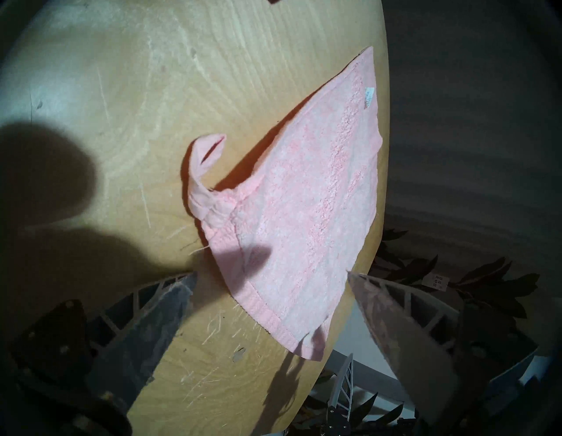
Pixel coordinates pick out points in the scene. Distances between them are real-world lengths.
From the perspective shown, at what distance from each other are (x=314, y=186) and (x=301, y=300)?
13.4cm

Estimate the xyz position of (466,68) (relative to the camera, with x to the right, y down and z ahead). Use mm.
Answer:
(682, -536, 583)

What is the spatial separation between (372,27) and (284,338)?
43.3 centimetres

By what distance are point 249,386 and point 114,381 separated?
0.208m

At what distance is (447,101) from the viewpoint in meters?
0.704

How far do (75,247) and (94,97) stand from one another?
0.058 metres

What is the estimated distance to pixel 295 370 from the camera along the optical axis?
0.315m

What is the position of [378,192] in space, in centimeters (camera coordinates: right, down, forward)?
(22.9, -5.5, 47.4)

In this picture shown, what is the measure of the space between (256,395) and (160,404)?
0.146 m

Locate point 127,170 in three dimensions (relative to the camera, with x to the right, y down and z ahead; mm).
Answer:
(-62, -19, 82)

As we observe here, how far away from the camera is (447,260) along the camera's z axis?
116.0 centimetres

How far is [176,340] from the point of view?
12.0 centimetres

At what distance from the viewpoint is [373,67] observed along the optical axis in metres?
0.279

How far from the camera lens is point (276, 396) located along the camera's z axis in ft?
0.915

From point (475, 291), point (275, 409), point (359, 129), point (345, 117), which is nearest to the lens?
point (345, 117)

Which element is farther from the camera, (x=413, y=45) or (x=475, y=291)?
(x=475, y=291)

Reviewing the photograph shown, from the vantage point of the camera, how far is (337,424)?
0.186 metres

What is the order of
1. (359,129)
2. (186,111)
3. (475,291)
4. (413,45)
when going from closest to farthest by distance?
(186,111) → (359,129) → (413,45) → (475,291)

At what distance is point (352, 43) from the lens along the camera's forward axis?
0.710 ft

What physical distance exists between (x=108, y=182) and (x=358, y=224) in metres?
0.361

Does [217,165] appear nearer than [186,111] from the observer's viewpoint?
No

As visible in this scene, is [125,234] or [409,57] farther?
[409,57]

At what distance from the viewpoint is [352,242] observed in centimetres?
36.4
